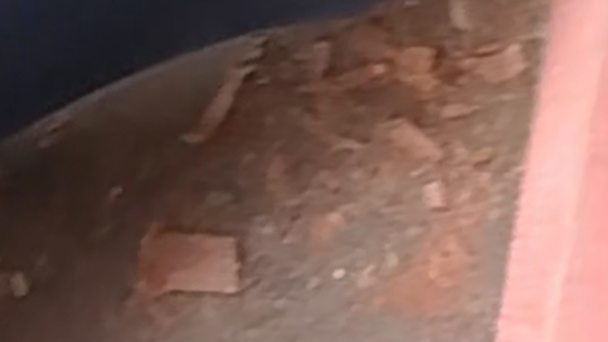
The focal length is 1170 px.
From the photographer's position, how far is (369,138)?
16.77 inches

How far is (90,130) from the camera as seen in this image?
41.1 cm

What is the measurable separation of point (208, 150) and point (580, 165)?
0.420 ft

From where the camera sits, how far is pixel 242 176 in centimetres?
41.6

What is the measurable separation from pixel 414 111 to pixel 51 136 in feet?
0.43

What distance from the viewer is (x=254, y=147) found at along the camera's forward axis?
41.8cm

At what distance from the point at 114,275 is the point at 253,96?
8.0 cm

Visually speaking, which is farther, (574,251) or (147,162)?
(147,162)

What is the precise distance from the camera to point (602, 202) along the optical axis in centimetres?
37.3

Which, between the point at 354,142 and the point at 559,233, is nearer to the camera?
the point at 559,233

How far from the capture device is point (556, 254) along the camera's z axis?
1.238ft

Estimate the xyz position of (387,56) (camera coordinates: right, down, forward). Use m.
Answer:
(0.030, -0.042, 0.430)

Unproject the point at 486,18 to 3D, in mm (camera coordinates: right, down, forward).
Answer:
(67, -56, 437)

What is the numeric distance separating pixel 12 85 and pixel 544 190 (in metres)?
0.18

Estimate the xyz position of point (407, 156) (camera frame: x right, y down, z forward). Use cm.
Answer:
(3.7, -0.5, 42.7)

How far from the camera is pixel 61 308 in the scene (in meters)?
0.40

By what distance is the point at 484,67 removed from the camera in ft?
1.43

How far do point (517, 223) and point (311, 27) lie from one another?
0.334ft

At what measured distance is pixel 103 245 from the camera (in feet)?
1.33

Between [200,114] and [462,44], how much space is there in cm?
10.0
